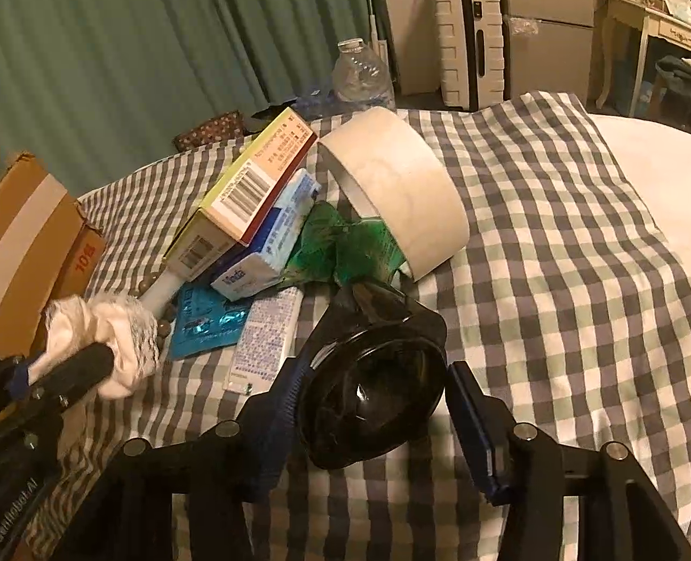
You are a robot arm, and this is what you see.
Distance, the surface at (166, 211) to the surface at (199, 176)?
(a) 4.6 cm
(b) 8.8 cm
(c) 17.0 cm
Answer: (a)
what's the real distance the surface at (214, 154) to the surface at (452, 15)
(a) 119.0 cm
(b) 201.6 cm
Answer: (a)
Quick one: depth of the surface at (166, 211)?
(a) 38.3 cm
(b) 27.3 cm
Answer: (b)
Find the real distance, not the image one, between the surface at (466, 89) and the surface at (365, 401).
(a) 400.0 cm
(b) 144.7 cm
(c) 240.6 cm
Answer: (b)
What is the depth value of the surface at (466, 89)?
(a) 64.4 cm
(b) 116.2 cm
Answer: (b)
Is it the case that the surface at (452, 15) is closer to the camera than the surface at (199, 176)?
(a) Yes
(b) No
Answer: (b)
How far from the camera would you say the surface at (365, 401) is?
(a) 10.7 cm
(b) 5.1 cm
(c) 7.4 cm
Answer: (a)
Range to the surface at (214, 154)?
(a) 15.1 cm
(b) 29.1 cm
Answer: (b)
